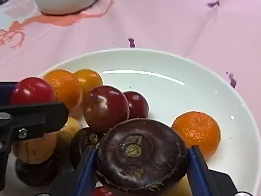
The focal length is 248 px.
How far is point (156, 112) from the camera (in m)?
0.27
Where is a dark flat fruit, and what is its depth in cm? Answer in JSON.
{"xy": [142, 157], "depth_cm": 10.8}
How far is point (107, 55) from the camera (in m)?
0.30
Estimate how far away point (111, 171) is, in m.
0.11
